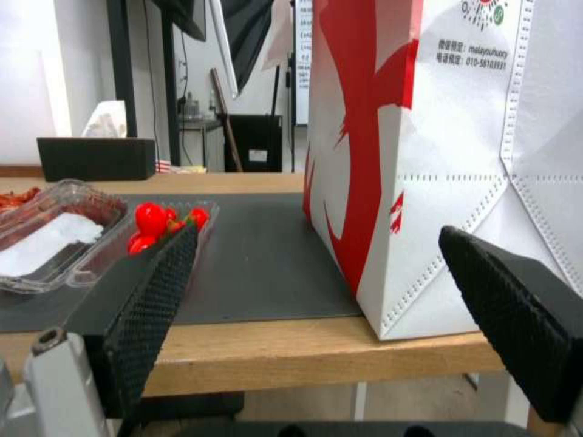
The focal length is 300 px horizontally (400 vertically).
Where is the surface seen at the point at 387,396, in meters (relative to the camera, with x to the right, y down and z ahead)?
(0.428, 0.602, 1.326)

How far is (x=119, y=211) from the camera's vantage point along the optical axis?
40.4cm

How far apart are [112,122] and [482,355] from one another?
2.668 ft

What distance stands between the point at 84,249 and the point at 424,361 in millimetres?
332

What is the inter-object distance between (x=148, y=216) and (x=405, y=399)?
4.412 ft

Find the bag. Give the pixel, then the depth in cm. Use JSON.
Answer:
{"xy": [437, 152], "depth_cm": 18.9}

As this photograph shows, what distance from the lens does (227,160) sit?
2798mm

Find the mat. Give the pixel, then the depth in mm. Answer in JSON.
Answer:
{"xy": [267, 261], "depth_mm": 321}

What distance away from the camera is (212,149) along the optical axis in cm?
239.7

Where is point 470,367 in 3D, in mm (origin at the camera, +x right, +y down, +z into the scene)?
(126, 79, 207)

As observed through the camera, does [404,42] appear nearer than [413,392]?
Yes

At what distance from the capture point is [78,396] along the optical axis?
6.3 cm

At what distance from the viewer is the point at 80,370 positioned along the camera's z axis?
0.07 metres

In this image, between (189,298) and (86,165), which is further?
(86,165)

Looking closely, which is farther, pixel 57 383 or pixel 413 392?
pixel 413 392

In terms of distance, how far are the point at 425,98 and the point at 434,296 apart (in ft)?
0.33

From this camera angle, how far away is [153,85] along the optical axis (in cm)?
129.4

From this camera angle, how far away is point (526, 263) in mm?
90

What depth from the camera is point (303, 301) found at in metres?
0.25
